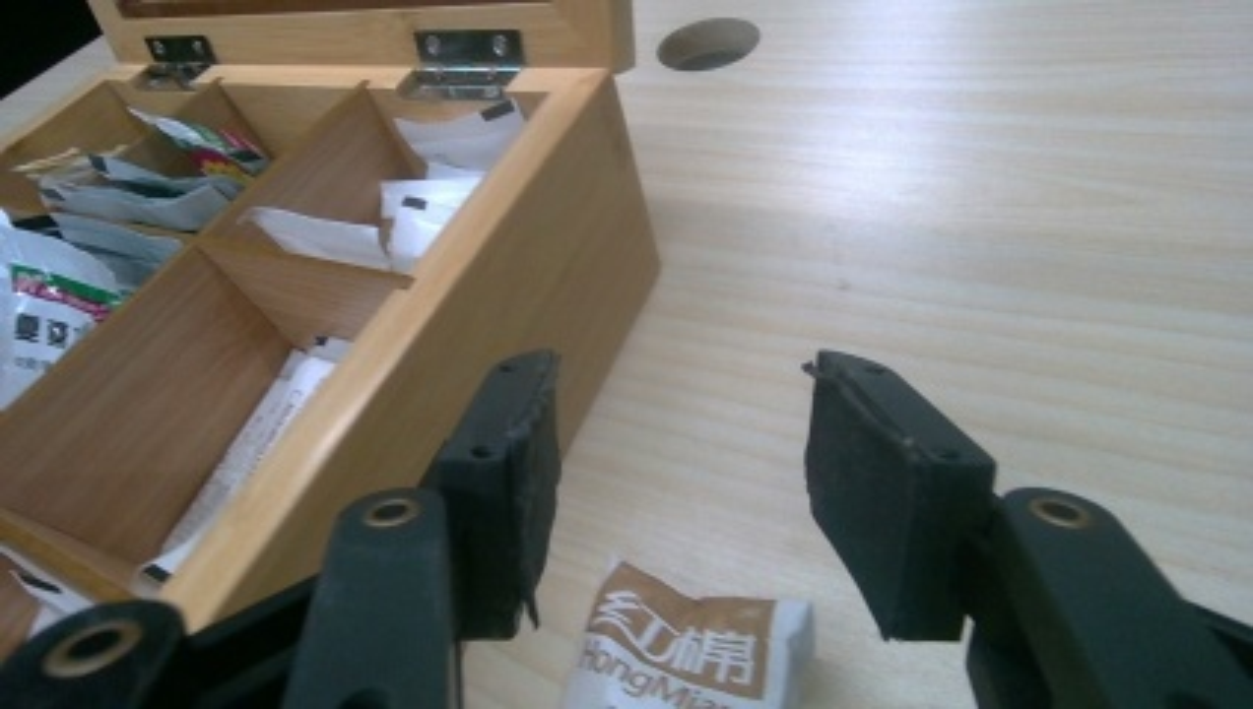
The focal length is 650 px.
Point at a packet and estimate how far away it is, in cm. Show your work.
Pixel: (675, 654)
Edge pixels: (586, 633), (797, 678)
Apparent span = √((797 - 586)² + (678 - 633)²) = 216 px
Actual span ≈ 4.4 cm
Distance from the camera = focal length × actual span / apparent span = 650 × 4.4 / 216 = 13.2 cm
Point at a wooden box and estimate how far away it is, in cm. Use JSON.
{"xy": [533, 276], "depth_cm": 15.2}
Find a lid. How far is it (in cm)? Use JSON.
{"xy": [589, 39], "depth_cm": 16.5}
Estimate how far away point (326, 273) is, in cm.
14.1
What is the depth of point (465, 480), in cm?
7.0
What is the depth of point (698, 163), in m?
0.254
